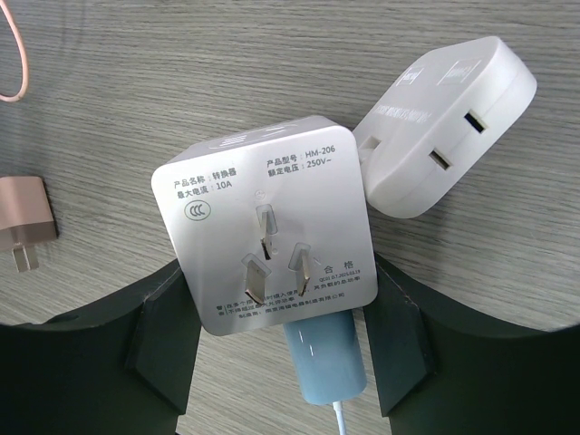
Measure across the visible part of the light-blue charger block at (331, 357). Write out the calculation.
Actual size ≈ 2.5 cm
Opposite edges: (294, 366), (360, 351)
Size in pixels = sqrt((360 - 294)^2 + (366 - 351)^2) = 68 px
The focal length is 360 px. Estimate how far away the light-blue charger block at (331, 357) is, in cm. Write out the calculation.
Depth = focal length * actual size / size in pixels = 360 * 2.5 / 68 = 13.2 cm
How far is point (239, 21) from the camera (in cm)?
17.4
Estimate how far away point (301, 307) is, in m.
0.112
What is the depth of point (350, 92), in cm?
16.0
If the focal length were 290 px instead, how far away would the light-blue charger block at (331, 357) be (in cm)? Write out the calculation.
Depth = focal length * actual size / size in pixels = 290 * 2.5 / 68 = 10.7 cm
